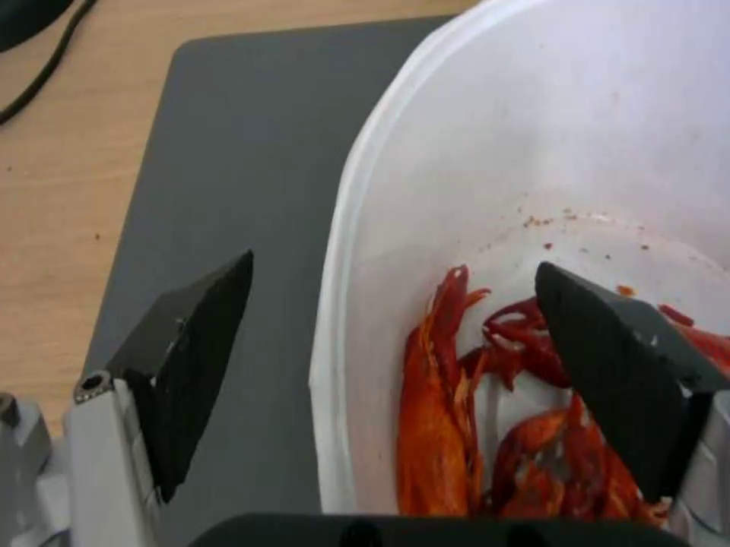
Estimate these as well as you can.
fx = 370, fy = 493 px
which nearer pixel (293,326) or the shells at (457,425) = shells at (457,425)
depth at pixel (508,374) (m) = 0.16
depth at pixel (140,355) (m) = 0.08
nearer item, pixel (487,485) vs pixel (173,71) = pixel (487,485)
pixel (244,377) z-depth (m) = 0.18
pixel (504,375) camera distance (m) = 0.16
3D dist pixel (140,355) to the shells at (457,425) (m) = 0.10
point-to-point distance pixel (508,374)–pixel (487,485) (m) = 0.04
